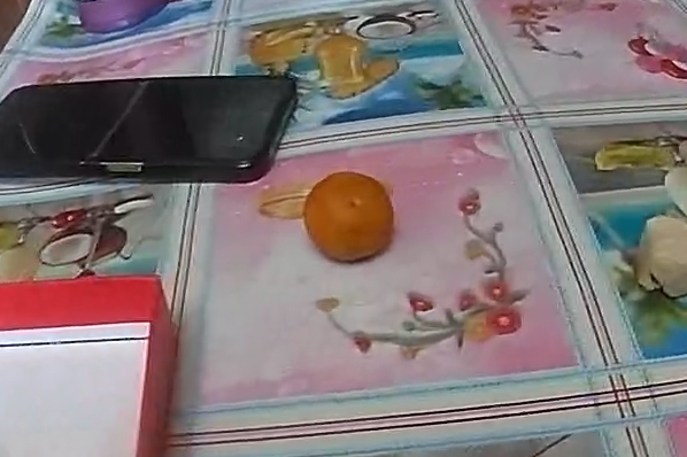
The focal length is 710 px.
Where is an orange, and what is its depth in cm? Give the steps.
Location: (349, 218)
Edges: (302, 216), (393, 216)
Size in the image = 393 − 302 = 91 px
Real size ≈ 3.2 cm
Distance = focal length × real size / size in the image = 710 × 3.2 / 91 = 25.0 cm
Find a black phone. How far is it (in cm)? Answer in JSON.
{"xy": [157, 125], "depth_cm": 32.3}
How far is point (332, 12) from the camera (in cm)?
39.7
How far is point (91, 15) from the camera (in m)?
0.444
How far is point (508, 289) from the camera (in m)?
0.231
